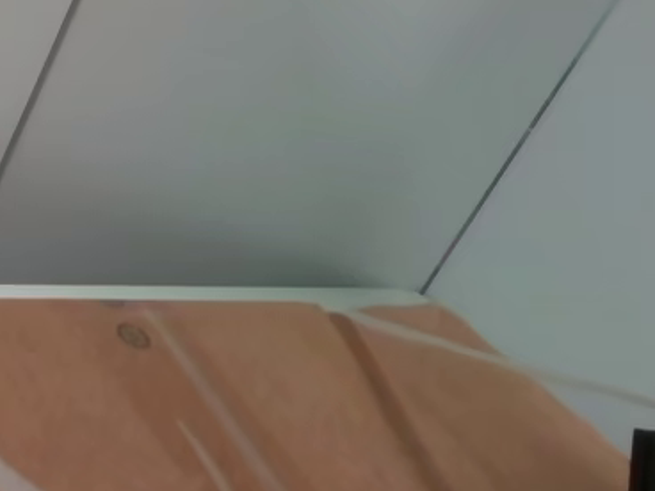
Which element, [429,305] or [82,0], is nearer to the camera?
[82,0]

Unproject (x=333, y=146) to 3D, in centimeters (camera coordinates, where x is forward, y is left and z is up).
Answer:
(79.0, -0.4, 7.2)

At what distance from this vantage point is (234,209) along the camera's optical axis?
0.778 meters

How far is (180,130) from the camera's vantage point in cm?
71.3

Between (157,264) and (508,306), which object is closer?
(157,264)

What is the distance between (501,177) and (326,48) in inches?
9.14

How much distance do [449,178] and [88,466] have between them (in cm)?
48.5

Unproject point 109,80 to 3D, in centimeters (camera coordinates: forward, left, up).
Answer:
(66.5, 13.3, 10.1)

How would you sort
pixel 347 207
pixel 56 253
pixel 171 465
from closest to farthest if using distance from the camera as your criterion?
pixel 171 465
pixel 56 253
pixel 347 207

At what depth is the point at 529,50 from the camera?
830 mm

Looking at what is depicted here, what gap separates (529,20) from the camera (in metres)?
0.812

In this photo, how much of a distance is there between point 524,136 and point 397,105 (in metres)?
0.138

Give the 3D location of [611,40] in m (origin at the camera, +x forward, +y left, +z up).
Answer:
(0.844, -0.214, 0.155)

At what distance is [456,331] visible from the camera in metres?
0.871

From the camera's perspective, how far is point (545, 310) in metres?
0.878

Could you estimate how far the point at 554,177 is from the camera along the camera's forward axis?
34.40 inches

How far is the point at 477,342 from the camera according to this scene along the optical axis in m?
0.879

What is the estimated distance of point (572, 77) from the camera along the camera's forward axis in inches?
33.94

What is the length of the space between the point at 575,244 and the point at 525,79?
135mm

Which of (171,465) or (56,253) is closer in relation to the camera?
(171,465)

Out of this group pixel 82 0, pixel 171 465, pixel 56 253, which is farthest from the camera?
pixel 56 253

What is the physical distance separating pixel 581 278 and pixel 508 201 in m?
0.089

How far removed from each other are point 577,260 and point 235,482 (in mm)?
441
